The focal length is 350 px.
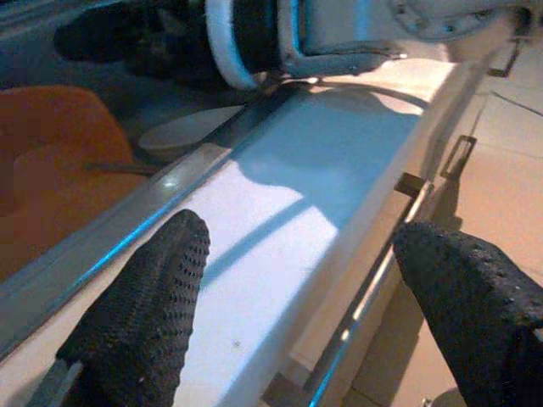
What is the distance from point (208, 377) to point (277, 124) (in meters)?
0.144

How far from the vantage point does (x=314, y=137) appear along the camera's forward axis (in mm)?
194

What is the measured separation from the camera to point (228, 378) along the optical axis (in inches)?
4.34

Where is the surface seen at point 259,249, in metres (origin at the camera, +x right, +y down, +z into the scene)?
(-0.005, 0.019, 0.143)

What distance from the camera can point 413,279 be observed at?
0.096m

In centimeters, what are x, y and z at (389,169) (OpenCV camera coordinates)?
(6.2, -1.9, 18.0)

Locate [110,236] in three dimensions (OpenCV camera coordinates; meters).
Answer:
(-0.070, 0.014, 0.148)

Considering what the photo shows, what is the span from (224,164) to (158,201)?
0.132ft

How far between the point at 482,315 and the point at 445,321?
1.4cm

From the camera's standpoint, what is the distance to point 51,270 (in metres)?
0.138

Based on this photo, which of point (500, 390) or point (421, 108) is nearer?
point (500, 390)

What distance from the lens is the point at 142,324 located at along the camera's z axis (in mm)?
61

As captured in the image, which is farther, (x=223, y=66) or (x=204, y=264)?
(x=223, y=66)

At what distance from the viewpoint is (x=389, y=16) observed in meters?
0.158

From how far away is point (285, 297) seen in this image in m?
0.129

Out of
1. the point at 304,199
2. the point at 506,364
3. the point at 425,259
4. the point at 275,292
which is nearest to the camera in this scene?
the point at 506,364

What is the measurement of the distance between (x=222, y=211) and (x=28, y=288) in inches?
3.25

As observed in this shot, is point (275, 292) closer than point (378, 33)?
Yes

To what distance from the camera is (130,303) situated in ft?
0.208

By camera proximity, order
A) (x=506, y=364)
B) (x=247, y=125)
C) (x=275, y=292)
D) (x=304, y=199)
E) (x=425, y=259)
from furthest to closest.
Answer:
(x=247, y=125) → (x=304, y=199) → (x=275, y=292) → (x=425, y=259) → (x=506, y=364)

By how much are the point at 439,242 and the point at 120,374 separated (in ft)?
0.245

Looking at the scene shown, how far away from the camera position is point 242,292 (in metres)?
0.130

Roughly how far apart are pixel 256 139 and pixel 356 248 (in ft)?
0.274
